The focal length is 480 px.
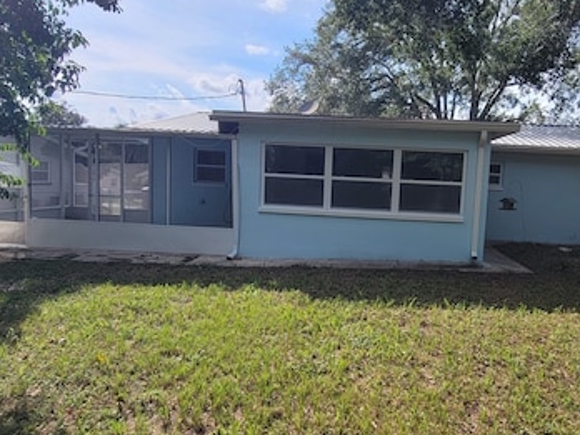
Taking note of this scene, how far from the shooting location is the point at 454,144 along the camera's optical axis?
26.8 feet

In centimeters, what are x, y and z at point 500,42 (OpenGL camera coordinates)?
(789, 657, -1706)

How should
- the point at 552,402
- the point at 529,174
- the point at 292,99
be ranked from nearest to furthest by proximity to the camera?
the point at 552,402 → the point at 529,174 → the point at 292,99

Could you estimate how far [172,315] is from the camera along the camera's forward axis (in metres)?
5.65

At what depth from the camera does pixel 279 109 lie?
24.6 m

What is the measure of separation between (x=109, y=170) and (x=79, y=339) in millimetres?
7262

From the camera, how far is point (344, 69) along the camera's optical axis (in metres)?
20.4

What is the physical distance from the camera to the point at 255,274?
796 cm

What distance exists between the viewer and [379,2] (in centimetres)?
1654

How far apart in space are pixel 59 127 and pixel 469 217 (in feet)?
26.8

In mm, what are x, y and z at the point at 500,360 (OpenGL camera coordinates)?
(1904, -1297, -4119)

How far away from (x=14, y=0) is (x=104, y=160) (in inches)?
175

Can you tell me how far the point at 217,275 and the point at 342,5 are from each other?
12.7 m

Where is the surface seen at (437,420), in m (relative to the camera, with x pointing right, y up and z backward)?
(1.03, -1.42, -3.25)

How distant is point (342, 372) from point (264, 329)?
130 cm

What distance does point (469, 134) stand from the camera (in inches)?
318

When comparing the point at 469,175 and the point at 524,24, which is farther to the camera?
the point at 524,24

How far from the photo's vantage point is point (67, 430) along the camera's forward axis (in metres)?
3.52

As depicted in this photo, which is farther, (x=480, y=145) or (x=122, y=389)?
(x=480, y=145)

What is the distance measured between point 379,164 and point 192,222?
17.5 feet

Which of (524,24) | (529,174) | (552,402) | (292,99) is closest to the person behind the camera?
(552,402)

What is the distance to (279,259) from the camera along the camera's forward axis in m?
9.19
